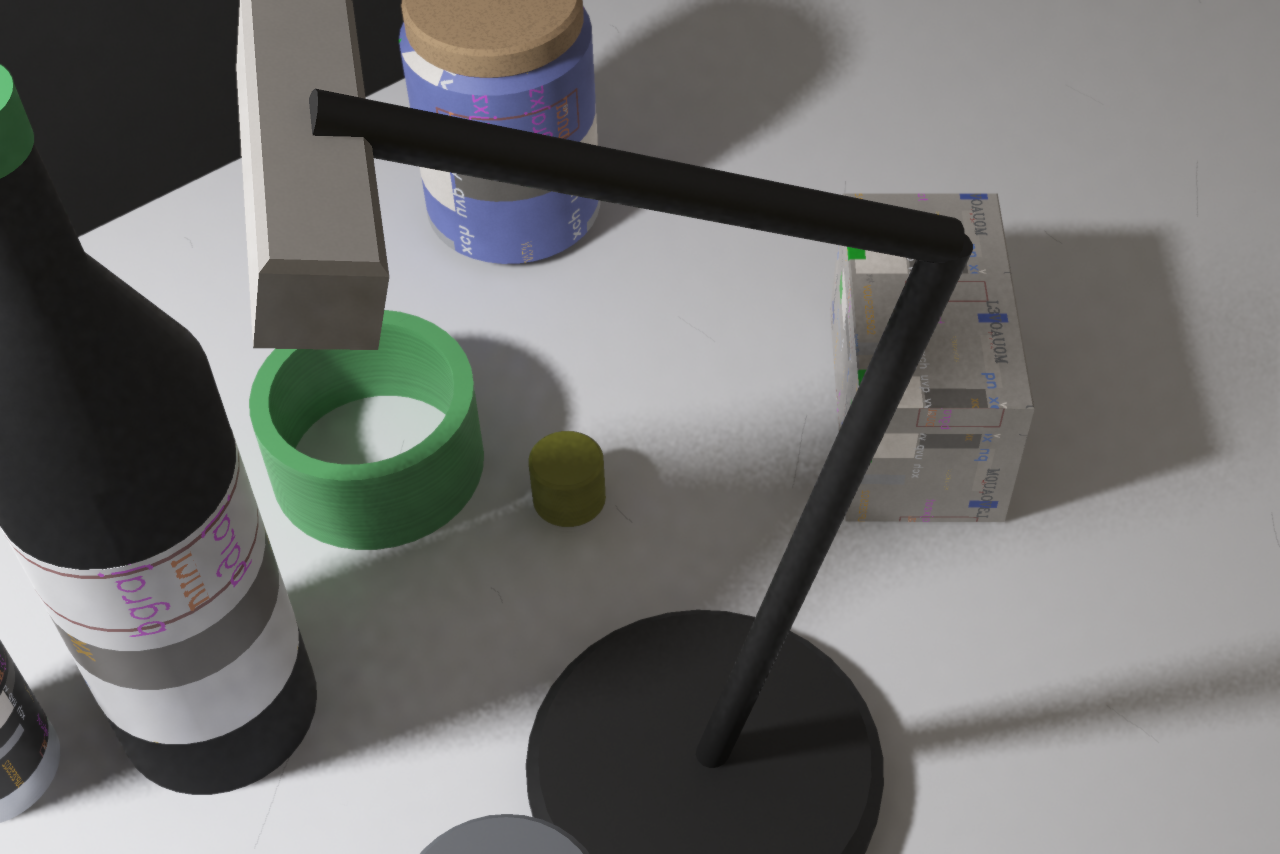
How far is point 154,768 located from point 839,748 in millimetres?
251

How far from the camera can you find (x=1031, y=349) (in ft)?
2.44

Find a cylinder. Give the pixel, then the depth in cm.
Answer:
(567, 478), 66.6 cm

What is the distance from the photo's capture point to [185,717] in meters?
0.57

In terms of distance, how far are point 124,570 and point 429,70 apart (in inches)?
11.49

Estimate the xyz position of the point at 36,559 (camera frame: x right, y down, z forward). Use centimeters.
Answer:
(-18.3, 4.0, 49.8)

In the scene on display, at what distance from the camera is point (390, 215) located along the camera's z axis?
806mm

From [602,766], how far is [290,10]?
0.32m

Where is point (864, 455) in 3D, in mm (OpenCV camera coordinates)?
(64, 8, 464)

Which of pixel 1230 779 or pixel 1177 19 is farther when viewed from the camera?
pixel 1177 19

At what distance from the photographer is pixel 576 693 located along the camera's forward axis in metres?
0.61

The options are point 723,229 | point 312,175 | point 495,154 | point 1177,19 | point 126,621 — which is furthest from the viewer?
point 1177,19

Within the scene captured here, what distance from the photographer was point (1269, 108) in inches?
33.22

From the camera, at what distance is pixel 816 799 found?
0.59 metres

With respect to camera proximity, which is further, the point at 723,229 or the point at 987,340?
the point at 723,229

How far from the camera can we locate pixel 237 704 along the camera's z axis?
574 millimetres

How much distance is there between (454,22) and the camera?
0.70m

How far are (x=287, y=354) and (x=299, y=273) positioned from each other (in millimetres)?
379
